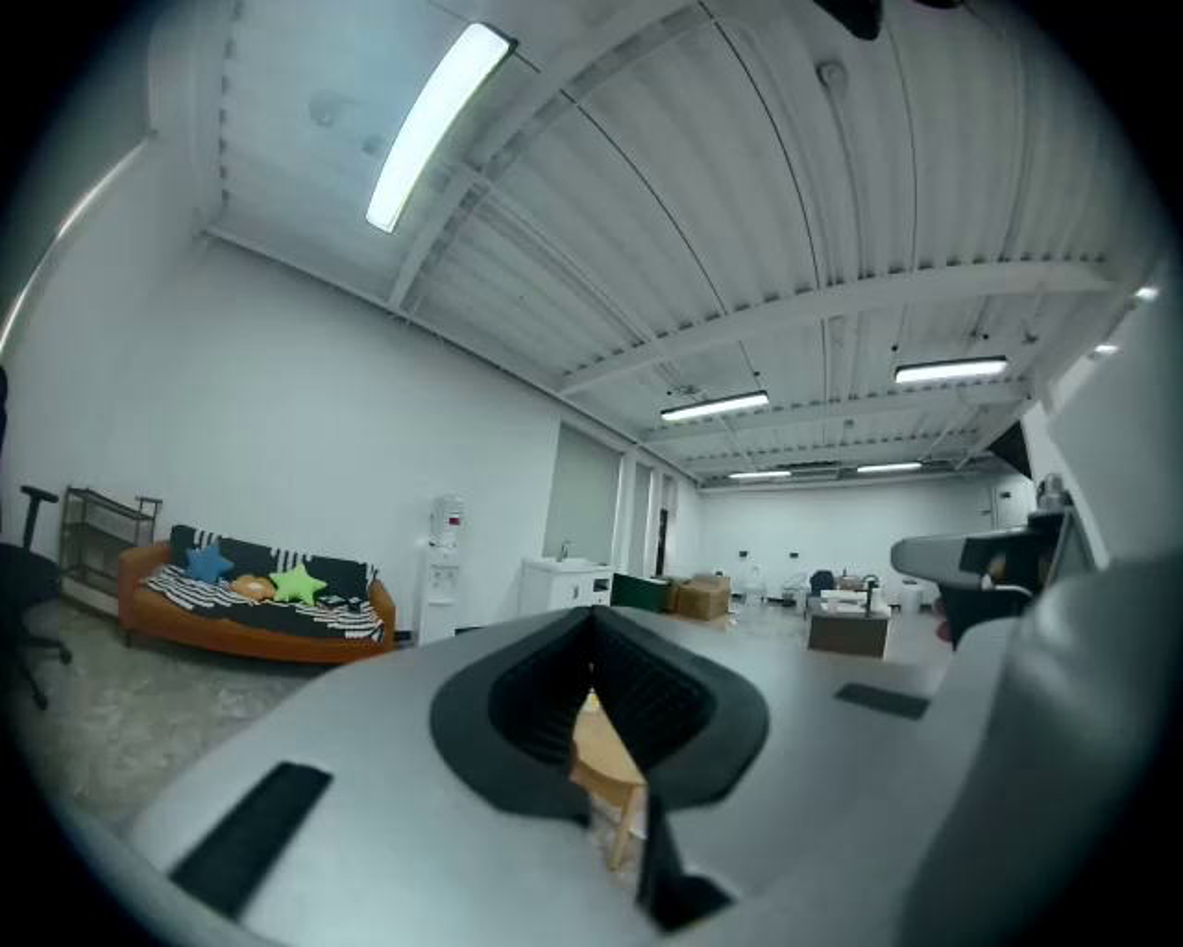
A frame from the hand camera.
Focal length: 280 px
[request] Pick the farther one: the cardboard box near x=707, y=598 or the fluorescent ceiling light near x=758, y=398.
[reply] The cardboard box is deeper.
